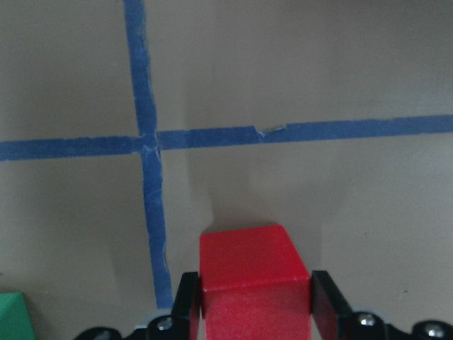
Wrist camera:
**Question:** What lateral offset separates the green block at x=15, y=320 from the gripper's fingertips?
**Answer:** Left: 128 mm.

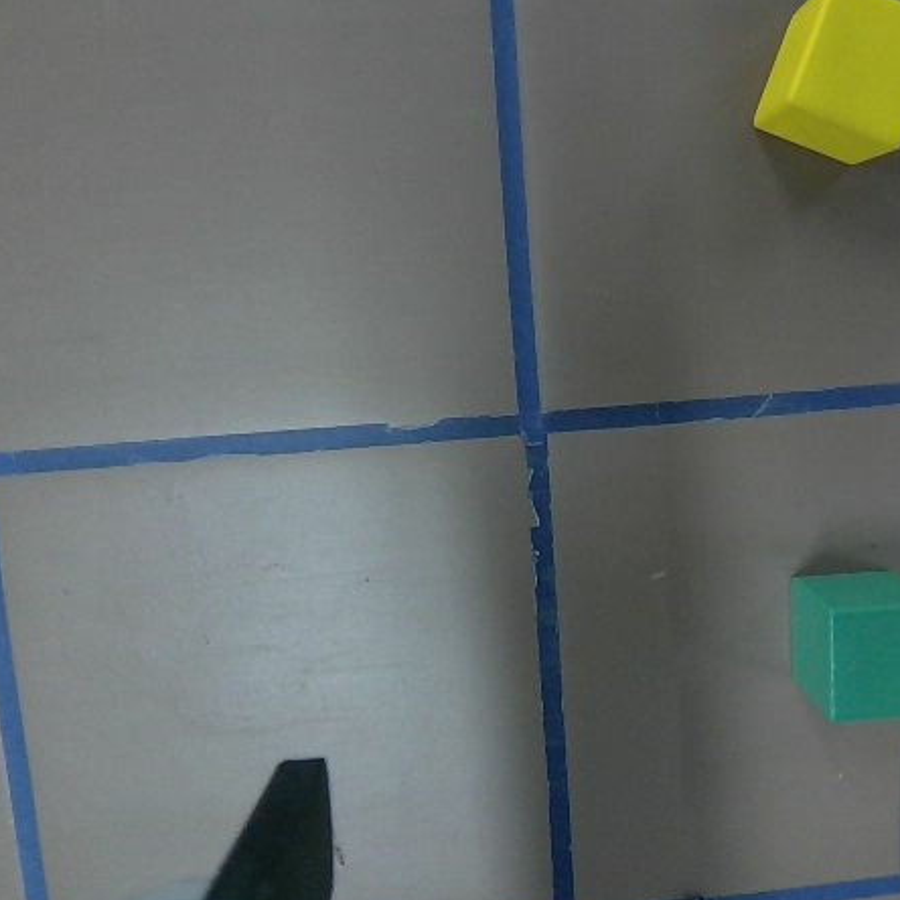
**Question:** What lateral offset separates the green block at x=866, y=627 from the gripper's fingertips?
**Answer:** Right: 119 mm.

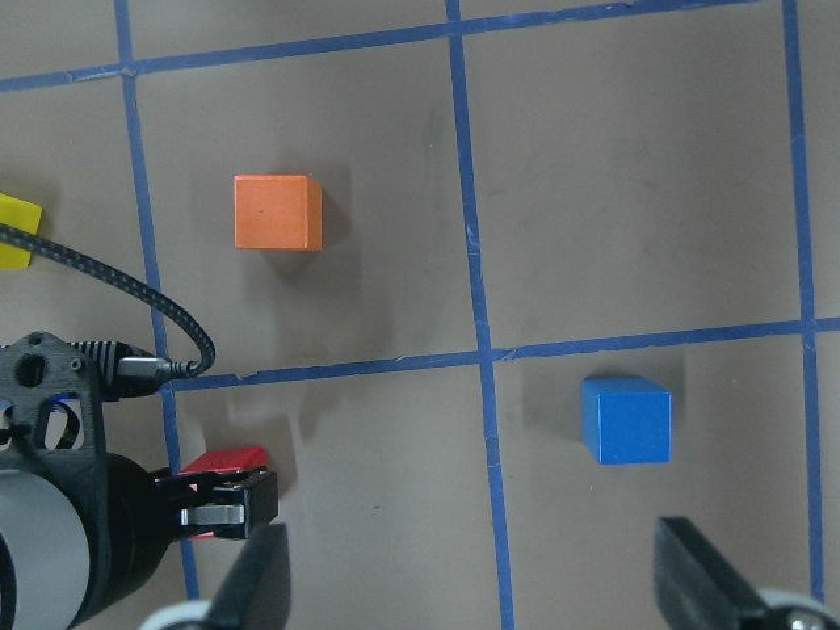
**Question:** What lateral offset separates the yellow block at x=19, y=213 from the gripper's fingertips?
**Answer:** Left: 302 mm.

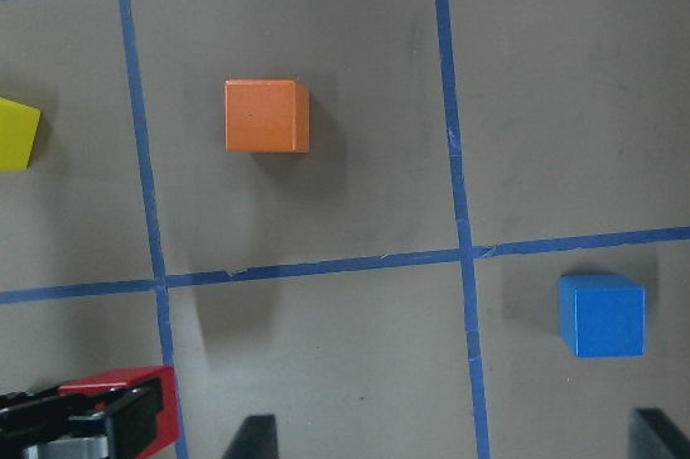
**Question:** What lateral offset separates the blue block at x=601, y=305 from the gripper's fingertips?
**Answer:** Right: 122 mm.

